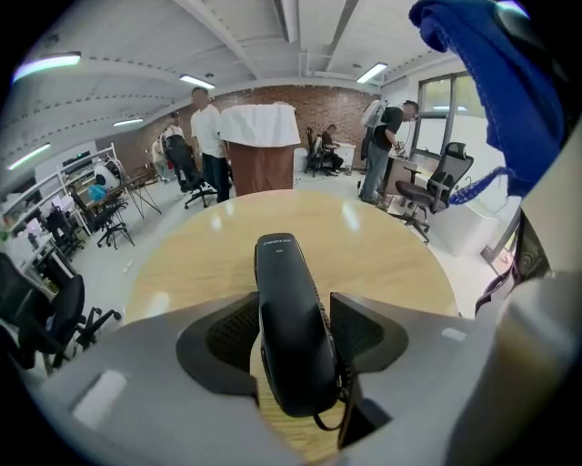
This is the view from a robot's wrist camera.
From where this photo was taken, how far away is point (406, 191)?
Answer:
It's 113.9 cm away.
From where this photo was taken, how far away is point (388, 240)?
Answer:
It's 26.1 cm away.
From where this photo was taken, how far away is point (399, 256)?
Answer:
It's 22.5 cm away.
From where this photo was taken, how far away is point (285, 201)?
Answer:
It's 40.3 cm away.
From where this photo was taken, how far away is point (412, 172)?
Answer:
It's 128.6 cm away.
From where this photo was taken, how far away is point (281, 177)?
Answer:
It's 85.9 cm away.
